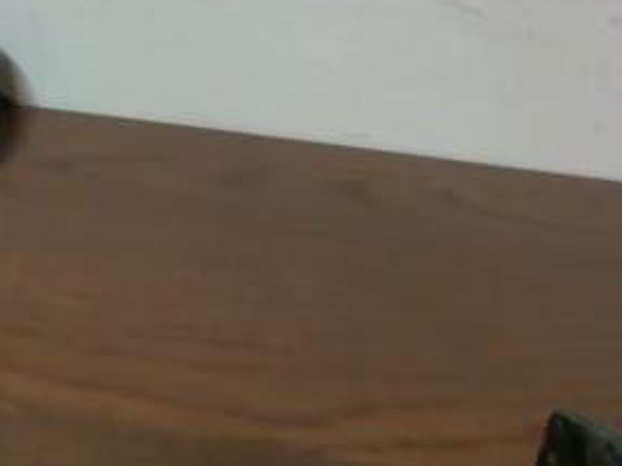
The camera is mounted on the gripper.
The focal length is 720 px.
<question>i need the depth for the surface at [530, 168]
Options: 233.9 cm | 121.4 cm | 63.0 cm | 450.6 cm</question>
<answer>63.0 cm</answer>
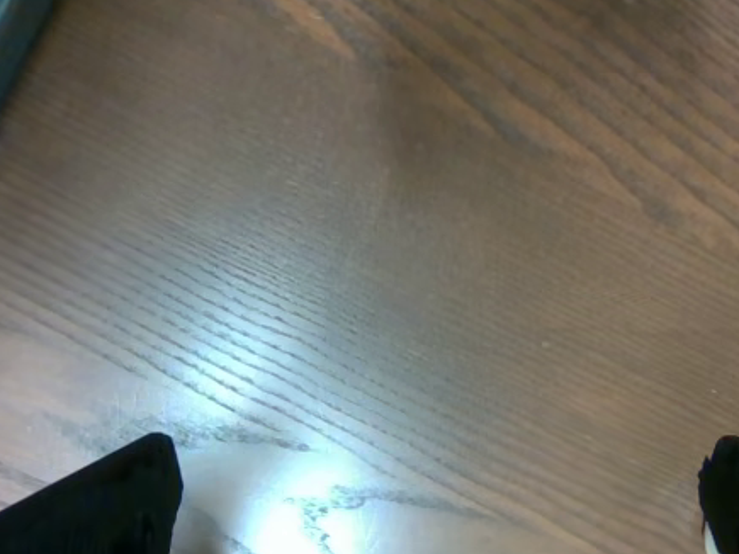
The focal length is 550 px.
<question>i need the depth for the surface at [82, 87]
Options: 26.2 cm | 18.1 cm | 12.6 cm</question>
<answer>26.2 cm</answer>
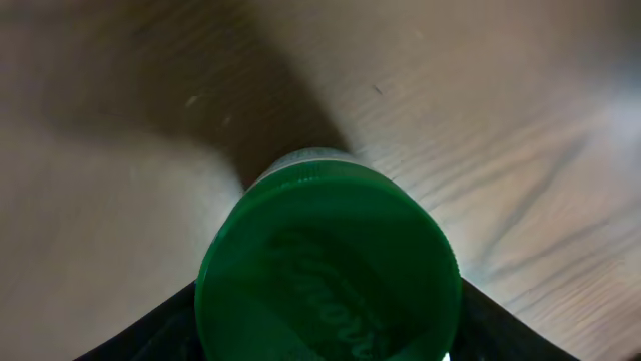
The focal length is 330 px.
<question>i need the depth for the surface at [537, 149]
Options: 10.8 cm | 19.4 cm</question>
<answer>19.4 cm</answer>
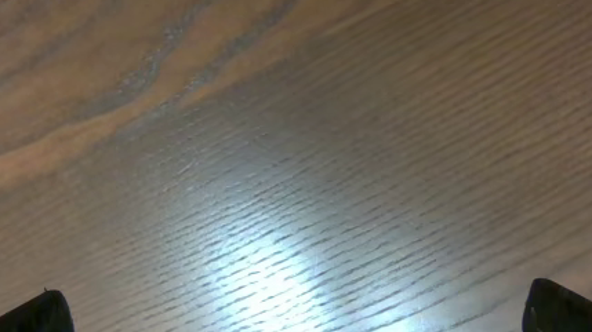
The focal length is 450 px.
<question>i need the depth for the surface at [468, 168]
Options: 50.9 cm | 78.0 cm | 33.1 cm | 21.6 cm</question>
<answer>21.6 cm</answer>
